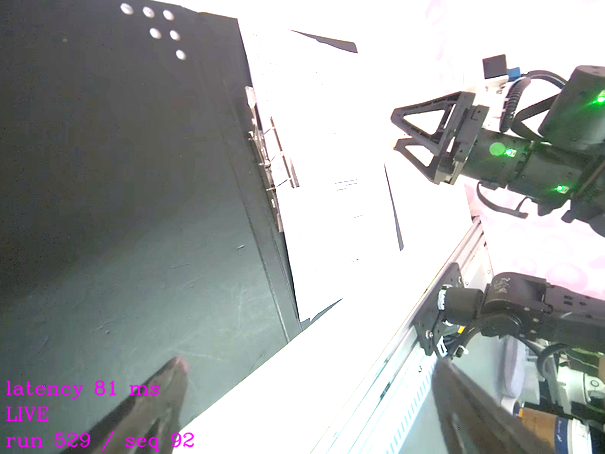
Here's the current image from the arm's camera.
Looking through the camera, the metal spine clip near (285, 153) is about 10.0 inches away.
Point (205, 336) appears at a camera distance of 8.4 inches.
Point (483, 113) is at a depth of 11.2 inches.
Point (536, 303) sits 13.6 inches from the camera.
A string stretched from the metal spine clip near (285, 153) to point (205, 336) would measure 6.7 inches.
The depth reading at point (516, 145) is 11.3 inches.
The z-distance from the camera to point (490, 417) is 2.5 inches.
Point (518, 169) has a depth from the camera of 11.3 inches.
